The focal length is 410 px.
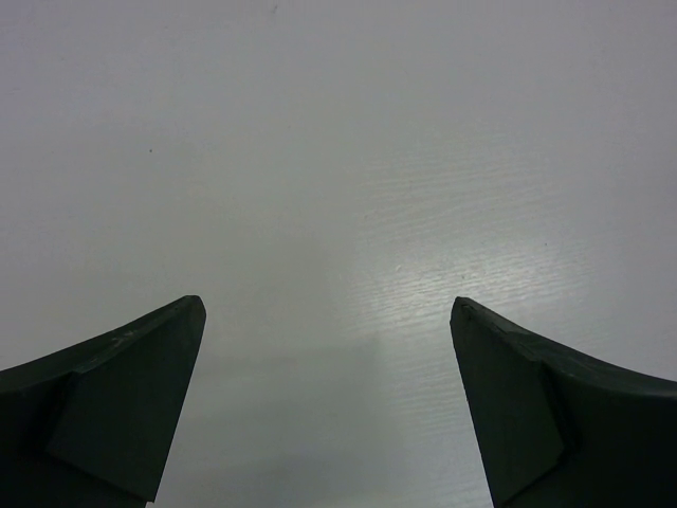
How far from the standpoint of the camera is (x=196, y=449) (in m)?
0.228

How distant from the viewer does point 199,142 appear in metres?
0.268

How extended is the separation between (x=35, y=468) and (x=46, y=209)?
0.771 feet

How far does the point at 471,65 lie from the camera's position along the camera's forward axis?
11.44 inches

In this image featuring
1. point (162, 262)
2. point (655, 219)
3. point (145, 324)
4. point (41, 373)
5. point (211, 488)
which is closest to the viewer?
point (41, 373)

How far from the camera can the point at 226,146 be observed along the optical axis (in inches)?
10.56

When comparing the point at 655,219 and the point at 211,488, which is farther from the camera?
the point at 655,219

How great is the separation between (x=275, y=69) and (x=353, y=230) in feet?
0.414

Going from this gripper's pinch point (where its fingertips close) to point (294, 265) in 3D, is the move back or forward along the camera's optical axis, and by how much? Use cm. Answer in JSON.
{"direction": "forward", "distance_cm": 10.4}

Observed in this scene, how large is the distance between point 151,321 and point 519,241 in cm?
22.5

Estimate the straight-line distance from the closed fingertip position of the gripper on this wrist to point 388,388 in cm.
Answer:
11.3

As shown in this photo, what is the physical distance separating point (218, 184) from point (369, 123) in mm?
108

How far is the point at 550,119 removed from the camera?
0.932ft

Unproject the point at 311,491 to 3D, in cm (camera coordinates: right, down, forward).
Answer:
(-1.6, 12.8, 22.6)

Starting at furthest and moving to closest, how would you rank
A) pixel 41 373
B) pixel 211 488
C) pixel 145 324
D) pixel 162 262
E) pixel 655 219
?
pixel 655 219
pixel 162 262
pixel 211 488
pixel 145 324
pixel 41 373

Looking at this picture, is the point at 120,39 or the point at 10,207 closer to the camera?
the point at 10,207

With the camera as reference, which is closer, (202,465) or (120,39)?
(202,465)

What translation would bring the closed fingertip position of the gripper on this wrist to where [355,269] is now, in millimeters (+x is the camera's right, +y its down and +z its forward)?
(15, -11, 105)

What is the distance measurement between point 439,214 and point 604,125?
0.138 m

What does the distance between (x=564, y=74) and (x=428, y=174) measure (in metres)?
0.129

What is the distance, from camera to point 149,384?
110 millimetres

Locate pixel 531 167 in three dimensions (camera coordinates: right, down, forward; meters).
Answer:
(0.127, -0.062, 0.275)

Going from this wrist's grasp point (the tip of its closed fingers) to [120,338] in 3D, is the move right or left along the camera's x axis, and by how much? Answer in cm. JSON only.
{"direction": "left", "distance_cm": 4.9}

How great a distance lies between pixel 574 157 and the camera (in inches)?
10.95

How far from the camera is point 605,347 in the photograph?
25.1 centimetres

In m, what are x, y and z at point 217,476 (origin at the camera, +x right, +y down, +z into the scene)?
(-0.068, 0.119, 0.226)

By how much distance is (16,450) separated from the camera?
6.5 centimetres
